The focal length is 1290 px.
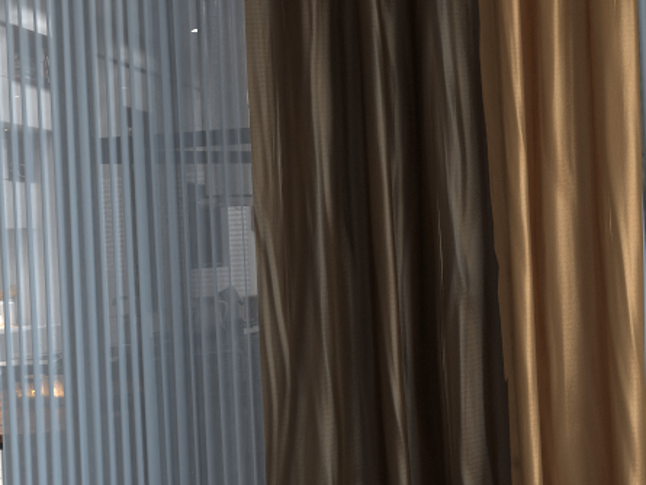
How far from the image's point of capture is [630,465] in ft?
6.47

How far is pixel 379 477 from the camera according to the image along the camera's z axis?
209 centimetres

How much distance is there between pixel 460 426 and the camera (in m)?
2.06

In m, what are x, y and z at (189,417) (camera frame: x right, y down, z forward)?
(-0.23, 0.31, 2.28)

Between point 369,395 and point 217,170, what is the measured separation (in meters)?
0.48

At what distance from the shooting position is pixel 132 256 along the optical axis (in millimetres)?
2283

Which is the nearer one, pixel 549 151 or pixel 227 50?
pixel 549 151

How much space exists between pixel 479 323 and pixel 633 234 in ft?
0.94

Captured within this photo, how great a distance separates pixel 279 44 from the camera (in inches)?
82.6

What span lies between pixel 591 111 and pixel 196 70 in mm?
687

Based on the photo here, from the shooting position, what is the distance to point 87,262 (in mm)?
2297

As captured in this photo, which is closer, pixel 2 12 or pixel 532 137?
pixel 532 137

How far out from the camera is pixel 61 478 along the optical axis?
232 centimetres

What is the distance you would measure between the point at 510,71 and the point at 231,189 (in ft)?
1.74

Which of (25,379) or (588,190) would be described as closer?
(588,190)

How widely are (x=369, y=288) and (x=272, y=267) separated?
0.54 feet

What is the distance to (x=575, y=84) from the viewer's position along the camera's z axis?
2065 millimetres

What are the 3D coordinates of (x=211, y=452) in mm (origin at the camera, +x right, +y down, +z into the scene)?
(-191, 361, 2238)

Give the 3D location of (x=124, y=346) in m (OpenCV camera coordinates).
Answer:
(-0.35, 0.18, 2.29)

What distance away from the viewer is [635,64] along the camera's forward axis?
2011mm

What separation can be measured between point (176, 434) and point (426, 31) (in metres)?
0.83
